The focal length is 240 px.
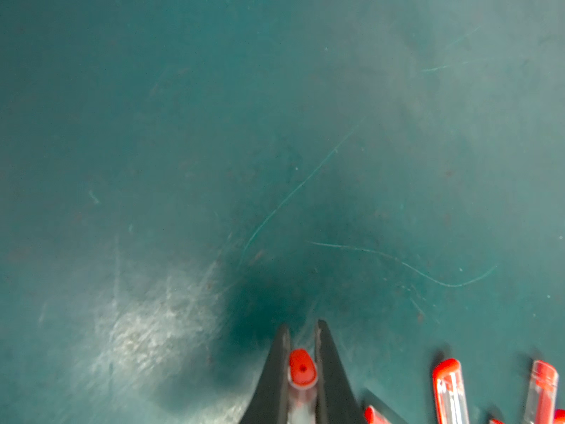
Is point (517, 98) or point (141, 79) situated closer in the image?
point (141, 79)

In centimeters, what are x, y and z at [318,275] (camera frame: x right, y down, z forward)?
(1.7, 2.8, 11.0)

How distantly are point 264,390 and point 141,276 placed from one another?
0.219ft

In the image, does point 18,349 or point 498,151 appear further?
point 498,151

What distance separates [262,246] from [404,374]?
91mm

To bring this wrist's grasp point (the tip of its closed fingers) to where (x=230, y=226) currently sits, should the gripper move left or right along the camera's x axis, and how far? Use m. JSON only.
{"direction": "left", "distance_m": 0.030}

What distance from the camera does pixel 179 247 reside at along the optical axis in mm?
104

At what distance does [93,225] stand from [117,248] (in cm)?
1.3

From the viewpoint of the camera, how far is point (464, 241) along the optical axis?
0.121 meters

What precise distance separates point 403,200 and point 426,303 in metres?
0.051

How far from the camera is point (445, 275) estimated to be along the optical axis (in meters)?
0.119

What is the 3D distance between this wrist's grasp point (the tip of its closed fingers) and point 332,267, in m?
0.032

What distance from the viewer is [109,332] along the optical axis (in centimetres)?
9.9

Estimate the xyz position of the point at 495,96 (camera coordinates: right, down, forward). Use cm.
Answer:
(12.6, -6.4, 12.9)

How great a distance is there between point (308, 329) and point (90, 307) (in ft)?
0.289

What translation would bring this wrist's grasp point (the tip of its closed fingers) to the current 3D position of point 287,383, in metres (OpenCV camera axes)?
(-0.005, 0.003, -0.021)

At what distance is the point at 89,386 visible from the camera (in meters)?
0.098

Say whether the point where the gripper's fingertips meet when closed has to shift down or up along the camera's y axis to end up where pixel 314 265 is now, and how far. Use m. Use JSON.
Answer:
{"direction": "up", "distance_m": 0.025}

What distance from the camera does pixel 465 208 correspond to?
0.402 feet

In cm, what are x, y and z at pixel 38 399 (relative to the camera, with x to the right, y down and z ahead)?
(-8.9, 6.5, 9.6)

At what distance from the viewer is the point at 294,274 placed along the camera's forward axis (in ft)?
0.358

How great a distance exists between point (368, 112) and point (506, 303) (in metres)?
0.124

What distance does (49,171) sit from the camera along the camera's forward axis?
0.327 feet

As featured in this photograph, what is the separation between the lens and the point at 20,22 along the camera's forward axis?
101 mm

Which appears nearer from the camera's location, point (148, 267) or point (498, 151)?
point (148, 267)
